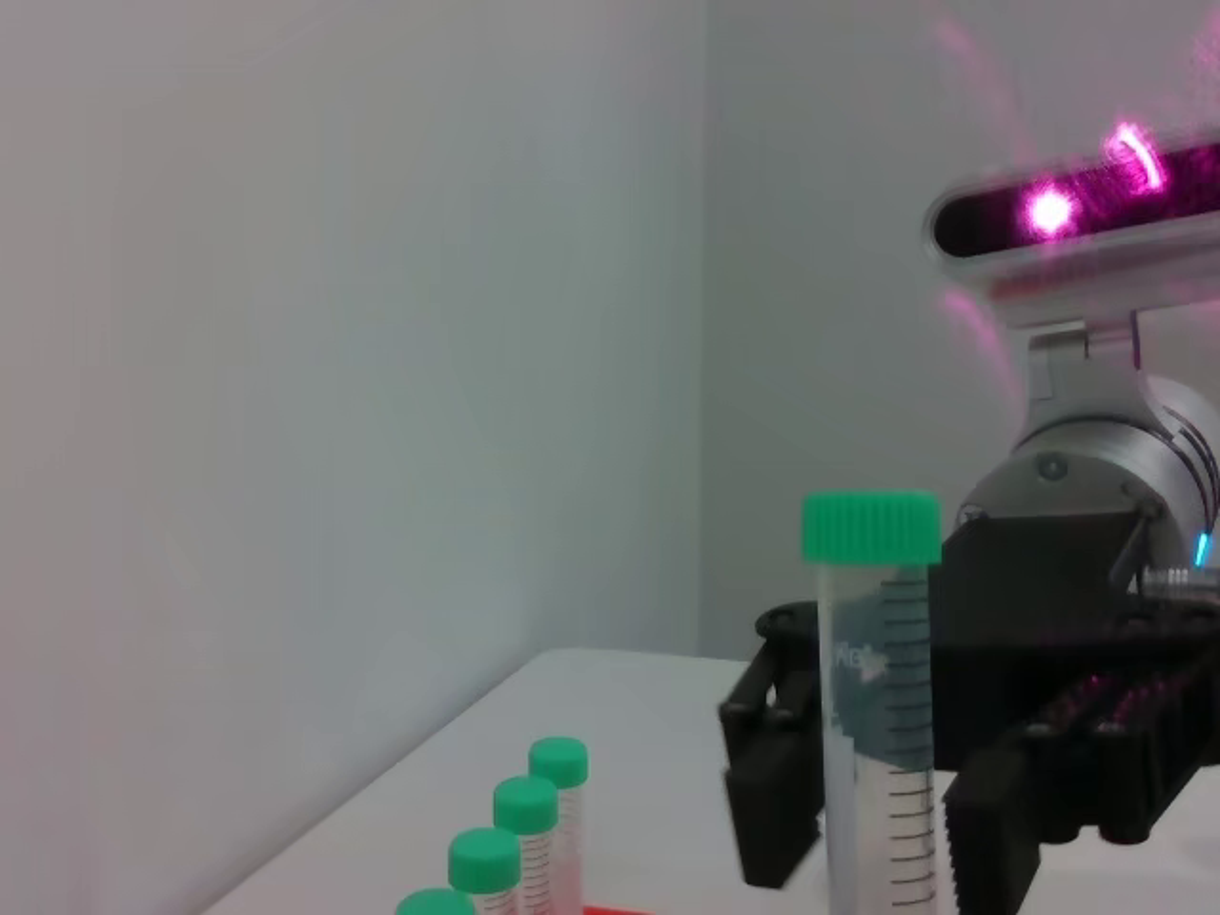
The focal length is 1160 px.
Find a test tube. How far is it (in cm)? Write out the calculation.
Position in the image: (485, 856)
Endpoints: (448, 871), (519, 871)
Apparent span = 519 − 448 = 71 px
Real span ≈ 2.0 cm
Depth = focal length × real span / apparent span = 1160 × 2.0 / 71 = 32.7 cm
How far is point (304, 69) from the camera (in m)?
0.557
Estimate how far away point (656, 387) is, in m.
1.039
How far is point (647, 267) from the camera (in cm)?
100.0
